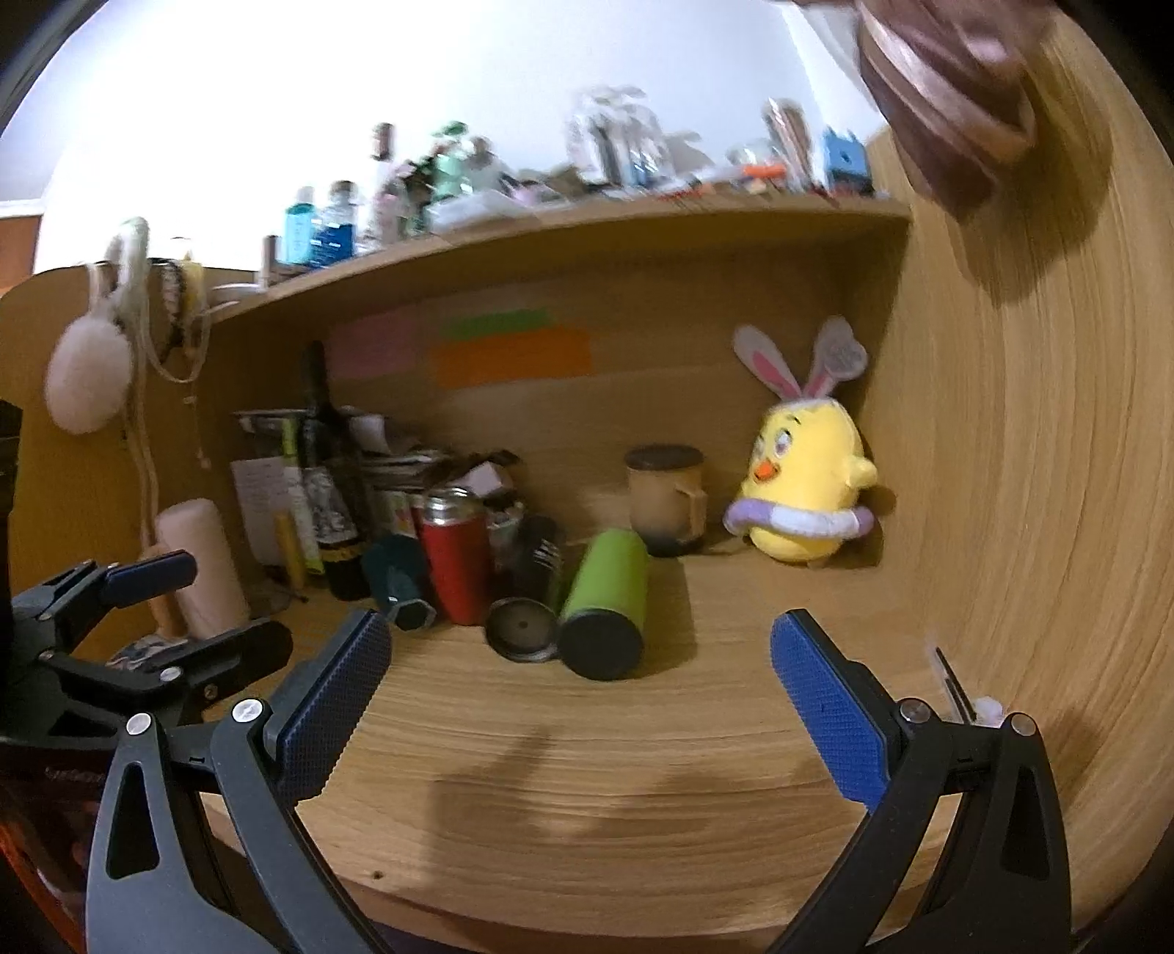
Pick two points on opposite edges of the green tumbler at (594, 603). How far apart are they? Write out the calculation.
Real span ~ 6.1 cm
Edges: (566, 601), (645, 607)
Apparent span = sqrt((645 - 566)**2 + (607 - 601)**2) = 79 px
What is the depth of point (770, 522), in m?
0.408
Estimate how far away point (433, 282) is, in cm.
45.1
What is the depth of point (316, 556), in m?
0.491
